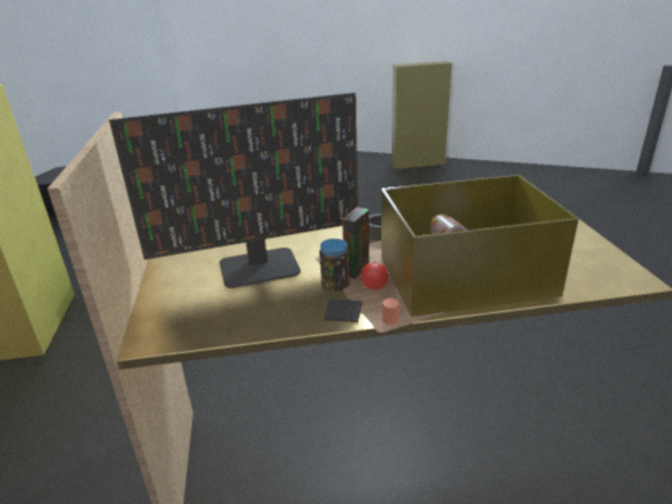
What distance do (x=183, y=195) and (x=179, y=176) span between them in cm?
5.3

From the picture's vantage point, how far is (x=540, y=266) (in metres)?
1.28

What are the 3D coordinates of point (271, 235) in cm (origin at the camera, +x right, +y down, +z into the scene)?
(-18.3, -4.7, 148.4)

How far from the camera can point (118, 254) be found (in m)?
1.30

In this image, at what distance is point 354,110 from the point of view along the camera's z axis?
138.8 centimetres

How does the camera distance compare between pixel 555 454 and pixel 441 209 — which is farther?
pixel 555 454

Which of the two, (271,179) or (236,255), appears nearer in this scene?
(271,179)

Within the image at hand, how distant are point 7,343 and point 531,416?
2255mm

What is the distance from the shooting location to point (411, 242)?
1.21 metres

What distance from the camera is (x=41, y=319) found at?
7.894 ft

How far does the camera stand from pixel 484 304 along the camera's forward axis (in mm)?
1309

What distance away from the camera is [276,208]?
1449 millimetres

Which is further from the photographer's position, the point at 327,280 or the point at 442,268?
the point at 327,280

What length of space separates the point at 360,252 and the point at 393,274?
10.8 cm

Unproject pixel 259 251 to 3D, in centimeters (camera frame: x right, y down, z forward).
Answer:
(-22.1, -0.2, 150.6)

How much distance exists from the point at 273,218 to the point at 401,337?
117.0 cm

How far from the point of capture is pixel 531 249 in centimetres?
125.2
